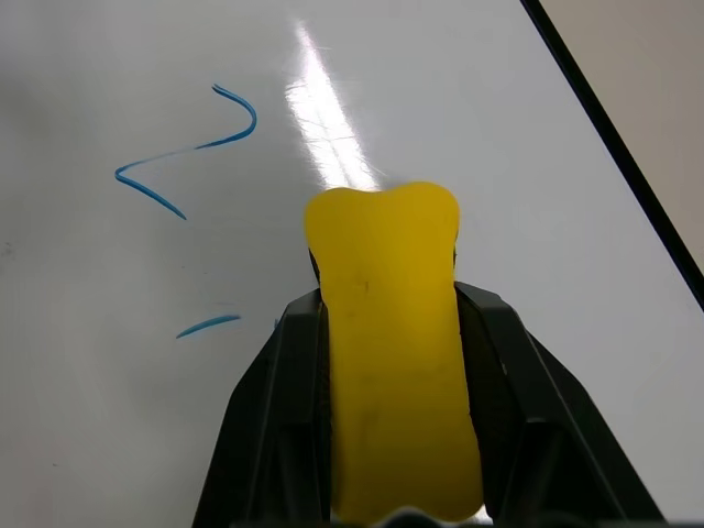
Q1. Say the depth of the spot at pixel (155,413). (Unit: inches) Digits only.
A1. 4.6

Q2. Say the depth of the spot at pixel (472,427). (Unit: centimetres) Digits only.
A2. 7.5

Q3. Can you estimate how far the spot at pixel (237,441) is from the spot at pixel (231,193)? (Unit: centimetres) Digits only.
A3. 8.5

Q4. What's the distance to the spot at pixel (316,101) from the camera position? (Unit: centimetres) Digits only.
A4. 14.2

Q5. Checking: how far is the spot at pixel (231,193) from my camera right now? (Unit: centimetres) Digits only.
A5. 13.0

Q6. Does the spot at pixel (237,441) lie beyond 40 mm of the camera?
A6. Yes.

